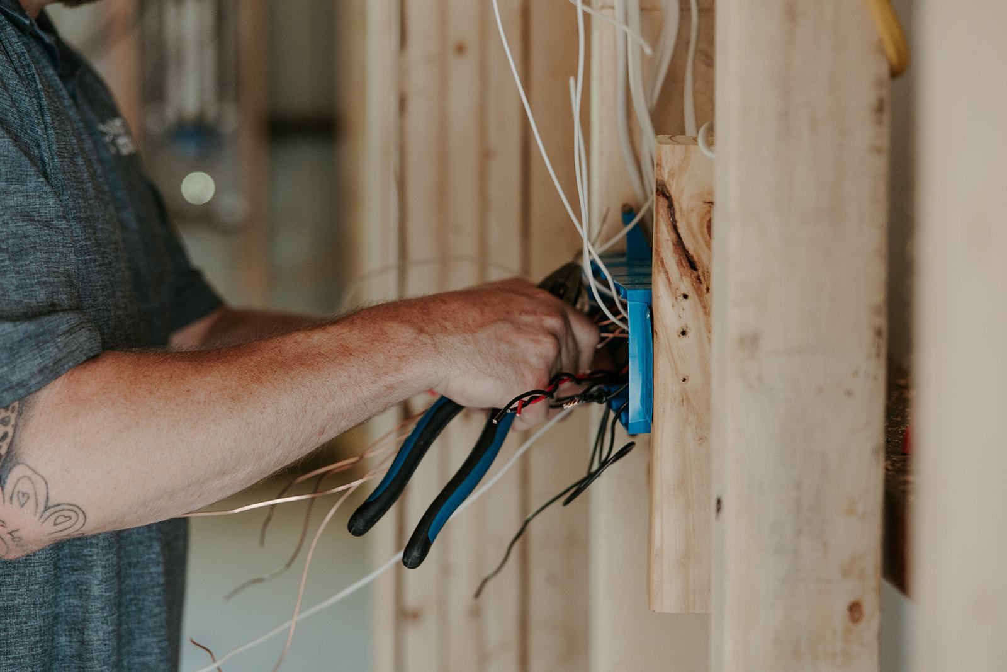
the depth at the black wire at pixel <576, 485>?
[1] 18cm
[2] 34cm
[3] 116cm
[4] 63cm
[4]

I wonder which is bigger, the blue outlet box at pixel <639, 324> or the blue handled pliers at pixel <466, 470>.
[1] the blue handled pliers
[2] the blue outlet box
[1]

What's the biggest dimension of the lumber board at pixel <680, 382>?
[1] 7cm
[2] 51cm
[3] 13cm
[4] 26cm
[4]

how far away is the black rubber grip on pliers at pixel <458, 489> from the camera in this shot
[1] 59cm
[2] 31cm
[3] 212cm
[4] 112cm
[1]

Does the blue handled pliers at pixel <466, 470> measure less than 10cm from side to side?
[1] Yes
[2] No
[1]

